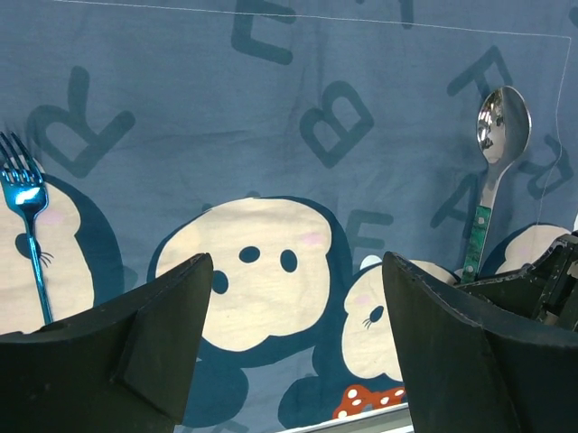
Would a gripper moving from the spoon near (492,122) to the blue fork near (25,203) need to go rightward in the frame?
no
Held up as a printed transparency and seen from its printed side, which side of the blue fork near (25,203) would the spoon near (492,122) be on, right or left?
right
